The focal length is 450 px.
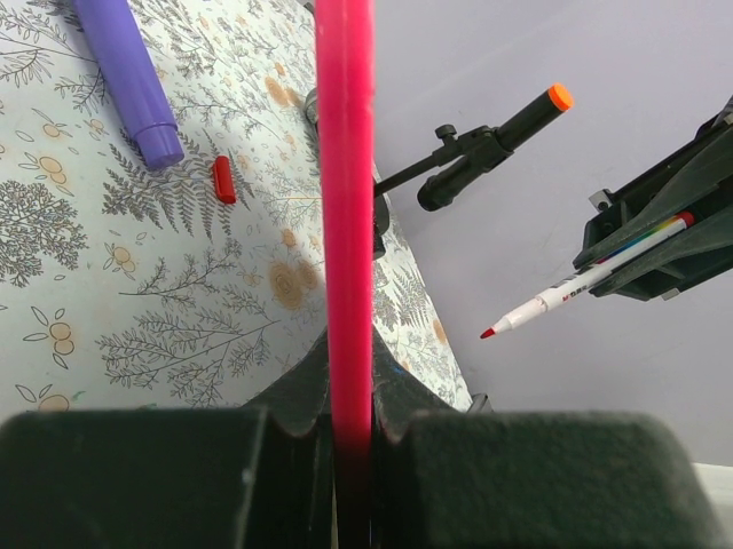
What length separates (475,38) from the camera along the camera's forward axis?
0.710m

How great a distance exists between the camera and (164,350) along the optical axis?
260 mm

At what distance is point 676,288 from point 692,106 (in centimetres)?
48.4

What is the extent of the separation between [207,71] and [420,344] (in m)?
0.411

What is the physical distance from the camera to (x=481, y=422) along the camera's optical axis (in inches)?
1.35

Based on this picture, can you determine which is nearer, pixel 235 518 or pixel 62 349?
pixel 235 518

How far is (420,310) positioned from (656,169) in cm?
42.2

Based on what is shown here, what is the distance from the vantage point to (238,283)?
0.340 metres

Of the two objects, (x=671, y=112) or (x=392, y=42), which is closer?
(x=671, y=112)

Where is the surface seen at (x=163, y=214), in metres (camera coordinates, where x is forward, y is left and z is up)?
(0.301, 0.131, 0.043)

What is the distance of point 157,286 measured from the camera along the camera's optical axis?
0.899ft

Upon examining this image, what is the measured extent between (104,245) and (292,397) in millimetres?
218

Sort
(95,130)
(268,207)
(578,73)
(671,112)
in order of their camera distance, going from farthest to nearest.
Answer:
(578,73) → (671,112) → (268,207) → (95,130)

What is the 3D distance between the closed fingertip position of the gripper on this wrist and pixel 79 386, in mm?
149

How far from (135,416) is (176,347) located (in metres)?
0.254

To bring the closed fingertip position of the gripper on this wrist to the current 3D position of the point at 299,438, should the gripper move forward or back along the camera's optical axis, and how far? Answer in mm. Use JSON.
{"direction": "back", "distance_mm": 94}

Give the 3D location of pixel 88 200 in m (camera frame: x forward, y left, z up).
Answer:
(0.255, 0.154, 0.045)

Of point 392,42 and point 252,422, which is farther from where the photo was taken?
point 392,42

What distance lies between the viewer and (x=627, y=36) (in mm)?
625

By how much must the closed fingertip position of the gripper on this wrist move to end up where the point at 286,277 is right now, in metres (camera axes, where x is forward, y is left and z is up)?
(0.249, 0.061, 0.019)

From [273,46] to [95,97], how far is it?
13.38 inches

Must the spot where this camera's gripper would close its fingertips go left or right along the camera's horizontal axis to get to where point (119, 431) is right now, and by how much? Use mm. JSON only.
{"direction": "left", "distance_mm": 17}

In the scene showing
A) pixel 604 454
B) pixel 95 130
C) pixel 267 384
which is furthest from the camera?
pixel 267 384

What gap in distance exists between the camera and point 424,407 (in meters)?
0.079

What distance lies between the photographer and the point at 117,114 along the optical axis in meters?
0.299

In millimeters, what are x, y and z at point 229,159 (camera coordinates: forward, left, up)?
(392, 112, 104)

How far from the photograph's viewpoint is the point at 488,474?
3.2 cm
